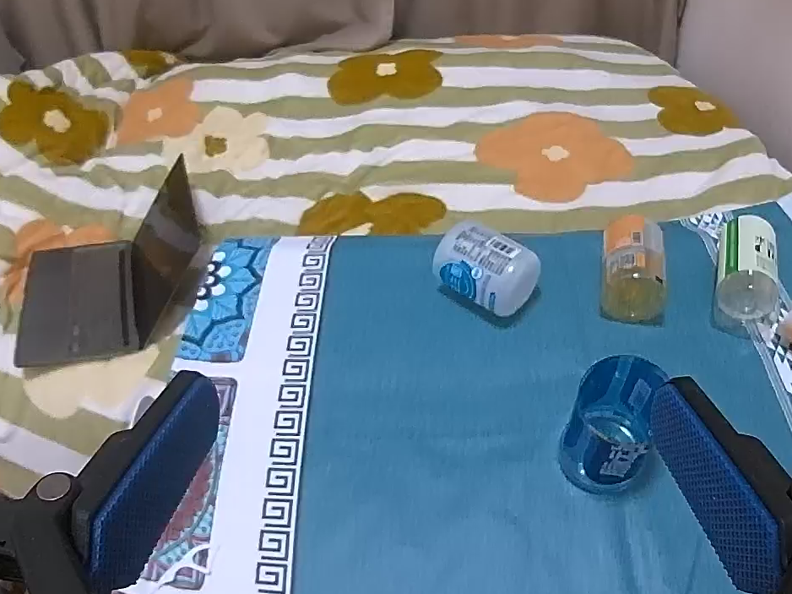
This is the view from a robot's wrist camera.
Input: If the camera's view of one object were obstructed by the other after lining them up, which would be getting obstructed, the white cup or the laptop?
Output: the laptop
Input: If only the right half of the picture were blacked out, would the laptop be mostly blacked out too?
Output: no
Input: Moving at the same steady speed straight from the camera, which could the gripper reach last, the white cup or the laptop?
Output: the laptop
Input: To shift a digital zoom from framing the laptop to framing the white cup, which horizontal direction must the view pan in the image, left or right?
Output: right
